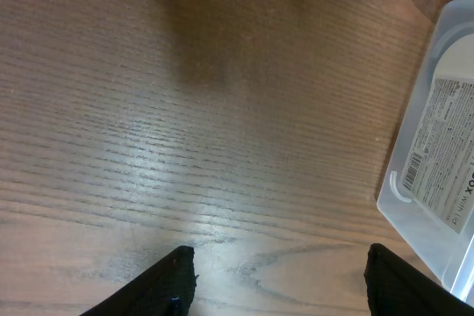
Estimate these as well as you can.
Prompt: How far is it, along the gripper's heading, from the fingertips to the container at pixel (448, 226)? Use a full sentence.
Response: The container at pixel (448, 226) lies ahead of the gripper tips, along the gripper axis, by 5.1 cm.

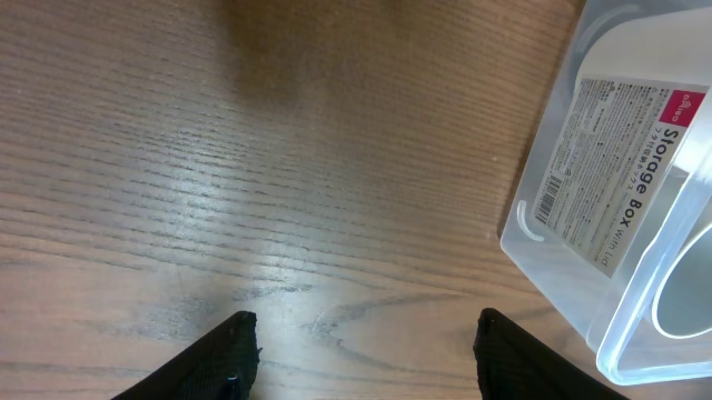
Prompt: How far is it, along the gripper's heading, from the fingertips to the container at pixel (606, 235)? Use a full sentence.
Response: The container at pixel (606, 235) lies ahead of the gripper tips, along the gripper axis, by 5.2 cm.

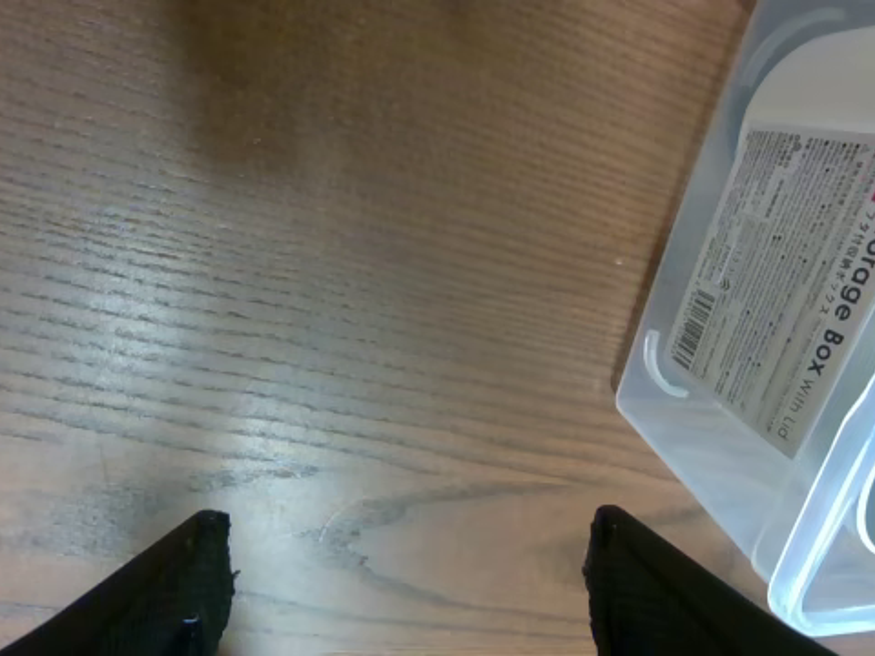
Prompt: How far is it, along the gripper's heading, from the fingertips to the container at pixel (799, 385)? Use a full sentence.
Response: The container at pixel (799, 385) lies ahead of the gripper tips, along the gripper axis, by 5.3 cm.

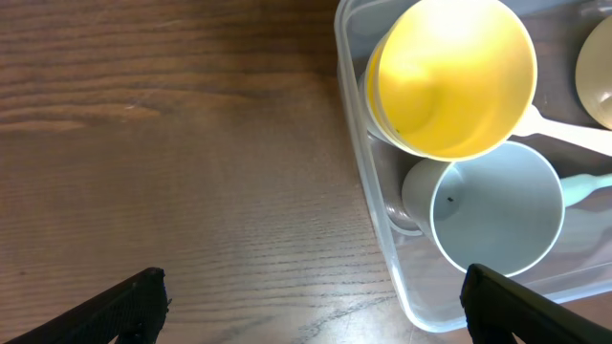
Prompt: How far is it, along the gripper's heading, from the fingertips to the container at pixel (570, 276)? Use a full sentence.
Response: The container at pixel (570, 276) lies ahead of the gripper tips, along the gripper axis, by 13.3 cm.

